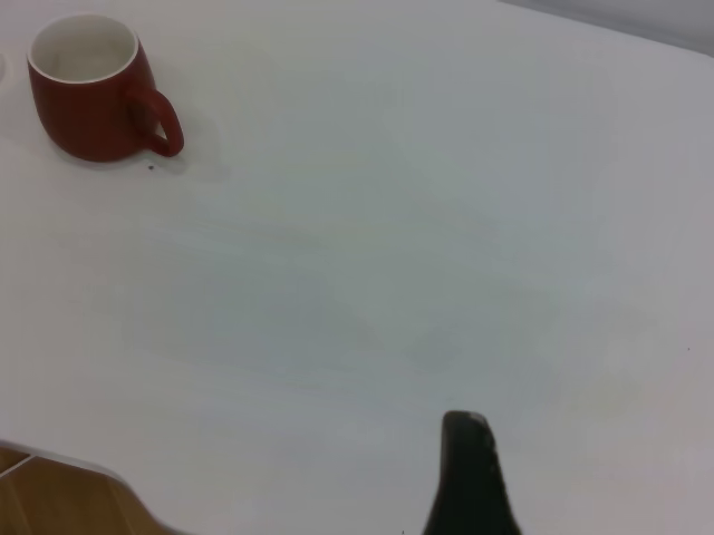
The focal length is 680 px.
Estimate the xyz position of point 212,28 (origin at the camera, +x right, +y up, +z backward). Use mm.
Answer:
(-134, 238, -663)

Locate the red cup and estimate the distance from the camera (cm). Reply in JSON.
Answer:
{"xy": [83, 94], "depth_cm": 50.2}

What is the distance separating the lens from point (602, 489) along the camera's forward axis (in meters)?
0.465

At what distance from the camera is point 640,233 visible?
0.580 metres

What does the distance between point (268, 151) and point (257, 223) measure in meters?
0.077

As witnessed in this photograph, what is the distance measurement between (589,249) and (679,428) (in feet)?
0.513

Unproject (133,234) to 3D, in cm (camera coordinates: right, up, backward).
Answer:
(-17.1, 3.1, -53.7)

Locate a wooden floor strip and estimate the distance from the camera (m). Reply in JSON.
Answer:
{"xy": [57, 501], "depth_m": 1.188}

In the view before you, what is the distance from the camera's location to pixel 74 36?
54.2 cm

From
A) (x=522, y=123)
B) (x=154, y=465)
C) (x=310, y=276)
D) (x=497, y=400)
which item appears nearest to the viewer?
(x=154, y=465)

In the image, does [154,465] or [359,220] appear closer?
[154,465]

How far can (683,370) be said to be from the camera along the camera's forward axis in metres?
0.517

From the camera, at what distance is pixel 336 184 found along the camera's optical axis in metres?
0.579

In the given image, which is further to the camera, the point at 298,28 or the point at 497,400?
the point at 298,28

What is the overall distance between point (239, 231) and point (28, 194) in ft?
0.559

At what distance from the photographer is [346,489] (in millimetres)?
451

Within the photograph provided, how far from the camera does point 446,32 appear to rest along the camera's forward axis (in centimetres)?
68.9

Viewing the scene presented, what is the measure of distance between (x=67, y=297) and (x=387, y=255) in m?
0.244

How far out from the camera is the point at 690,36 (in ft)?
2.304
